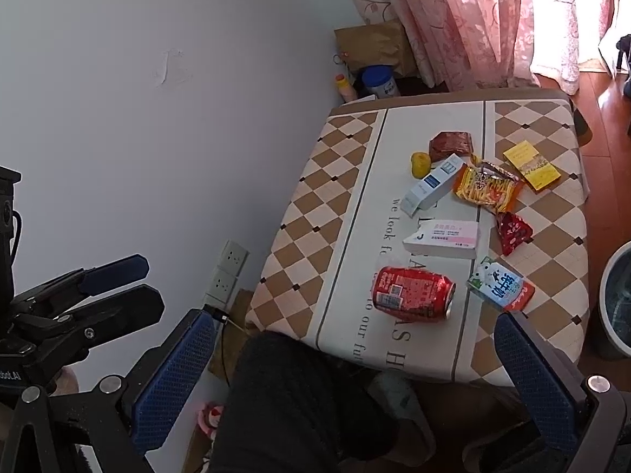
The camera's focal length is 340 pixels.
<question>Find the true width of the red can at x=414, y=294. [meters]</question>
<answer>0.077 m or so.</answer>
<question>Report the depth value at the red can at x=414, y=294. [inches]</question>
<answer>Close to 17.3 in.</answer>
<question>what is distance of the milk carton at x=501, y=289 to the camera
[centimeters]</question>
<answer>I'd estimate 40.9 cm.</answer>
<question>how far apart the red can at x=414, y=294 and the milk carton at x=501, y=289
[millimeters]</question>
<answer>roughly 118 mm</answer>
